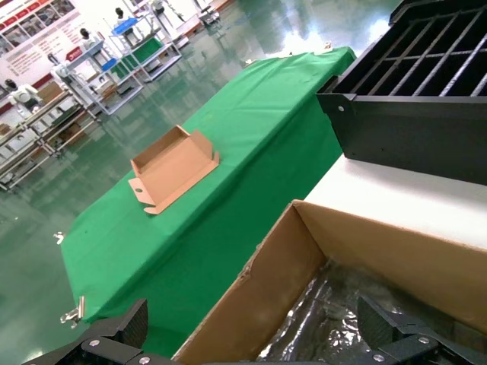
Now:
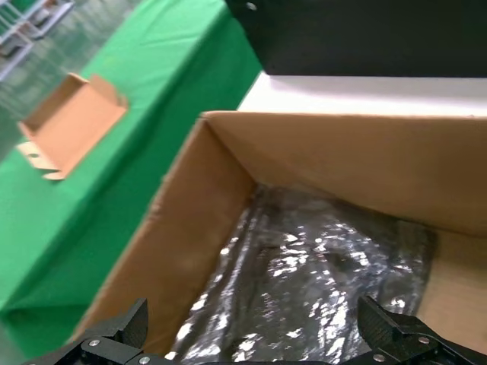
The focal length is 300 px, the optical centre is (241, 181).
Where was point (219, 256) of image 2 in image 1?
[286, 316]
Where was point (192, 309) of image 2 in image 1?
[258, 356]
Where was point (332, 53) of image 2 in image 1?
[409, 153]
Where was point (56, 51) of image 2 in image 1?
[159, 93]
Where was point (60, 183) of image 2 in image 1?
[155, 217]
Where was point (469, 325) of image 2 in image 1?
out of view
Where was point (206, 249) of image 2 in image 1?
[277, 308]
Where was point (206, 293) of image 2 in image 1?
[271, 345]
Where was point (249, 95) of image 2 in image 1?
[328, 175]
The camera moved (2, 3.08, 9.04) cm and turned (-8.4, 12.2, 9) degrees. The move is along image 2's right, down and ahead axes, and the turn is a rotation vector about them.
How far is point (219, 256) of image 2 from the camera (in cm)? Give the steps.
In image 1: (286, 316)
Lens distortion: small
Without the rotation = (286, 316) rotated by (8.4, -12.2, -9) degrees = (237, 261)
Disparity in x = 237 - 219 = 18 px
Pixels from centre = 237 - 241 = -4 px
Depth = (focal length * move right - pixels from centre * move ahead) / disparity = (300 * 2 - (-4) * 9.04) / 18 = (600 - (-36.16)) / 18 = 636.16 / 18 = 35.3 cm
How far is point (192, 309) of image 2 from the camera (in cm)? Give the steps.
In image 1: (258, 356)
Lens distortion: small
Without the rotation = (258, 356) rotated by (8.4, -12.2, -9) degrees = (217, 302)
Disparity in x = 217 - 192 = 25 px
Pixels from centre = 217 - 241 = -24 px
Depth = (focal length * move right - pixels from centre * move ahead) / disparity = (300 * 2 - (-24) * 9.04) / 25 = (600 - (-216.96)) / 25 = 816.96 / 25 = 32.7 cm
